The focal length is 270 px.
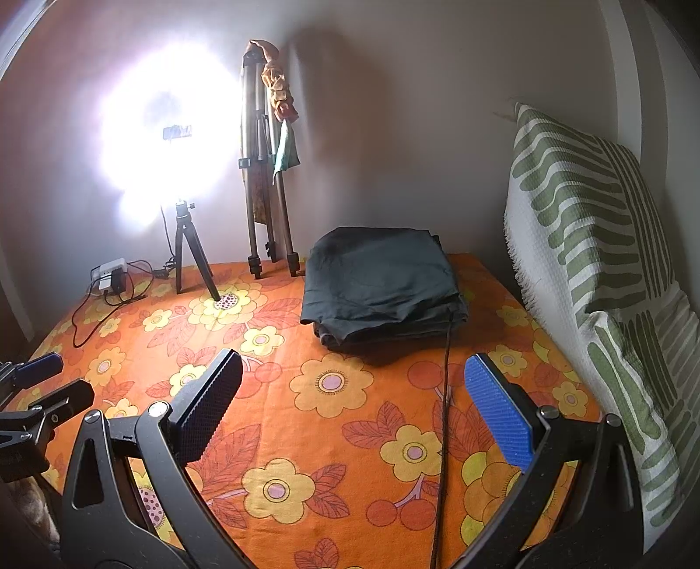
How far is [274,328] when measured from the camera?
39.9 cm

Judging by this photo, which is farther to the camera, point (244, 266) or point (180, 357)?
point (244, 266)

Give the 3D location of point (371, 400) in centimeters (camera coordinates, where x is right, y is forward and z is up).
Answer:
(2.2, 28.5, -12.8)

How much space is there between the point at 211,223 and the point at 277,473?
0.595m

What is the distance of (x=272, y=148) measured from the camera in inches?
17.01

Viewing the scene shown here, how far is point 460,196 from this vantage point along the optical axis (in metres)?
0.642

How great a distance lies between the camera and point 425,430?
0.244m

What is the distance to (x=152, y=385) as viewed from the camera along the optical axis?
0.292 m

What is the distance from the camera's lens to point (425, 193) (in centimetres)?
63.4

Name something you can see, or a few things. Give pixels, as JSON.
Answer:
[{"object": "black cable", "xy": [445, 395]}, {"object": "green-striped pillow", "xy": [604, 272]}]

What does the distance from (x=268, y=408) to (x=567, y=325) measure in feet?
1.579

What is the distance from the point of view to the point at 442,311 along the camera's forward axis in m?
0.354

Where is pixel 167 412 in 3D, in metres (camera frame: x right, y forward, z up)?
(-0.058, 0.063, -0.040)

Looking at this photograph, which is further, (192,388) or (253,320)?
(253,320)

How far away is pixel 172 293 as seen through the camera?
1.674 ft

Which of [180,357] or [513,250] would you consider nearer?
[180,357]

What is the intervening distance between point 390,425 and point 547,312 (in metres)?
0.370

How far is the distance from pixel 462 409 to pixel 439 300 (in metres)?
0.152
